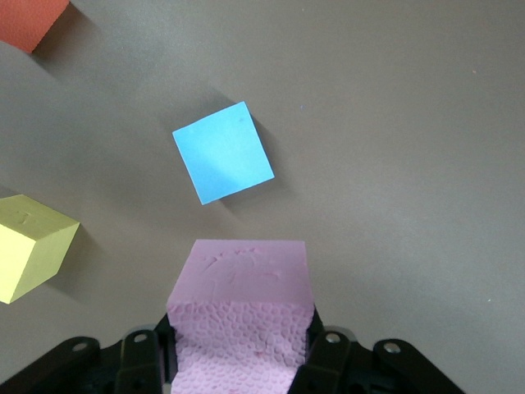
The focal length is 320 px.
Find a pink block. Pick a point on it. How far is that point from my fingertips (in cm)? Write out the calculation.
Where the fingertips would meet: at (245, 320), depth ≈ 16.4 cm
Pink block: at (241, 300), depth ≈ 12.4 cm
Forward = object depth - fingertip depth = 12.4 - 16.4 = -4.0 cm
Right of the fingertips ≈ 0.1 cm
Down from the fingertips ≈ -2.3 cm
Straight-line distance = √(forward² + right² + down²) = √((-4.0)² + 0.1² + (-2.3)²) = 4.6 cm
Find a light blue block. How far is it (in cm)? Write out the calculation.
Position in the image: (221, 151)
Opposite edges: (208, 117), (238, 190)
Size in pixels = √((238 - 208)² + (190 - 117)²) = 79 px
True size ≈ 5.9 cm
Distance = focal length × true size / size in pixels = 320 × 5.9 / 79 = 23.9 cm
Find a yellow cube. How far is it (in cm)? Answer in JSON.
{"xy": [37, 234], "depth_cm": 25.6}
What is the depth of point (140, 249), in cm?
31.1
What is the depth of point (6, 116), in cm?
28.9
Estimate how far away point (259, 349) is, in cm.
12.7
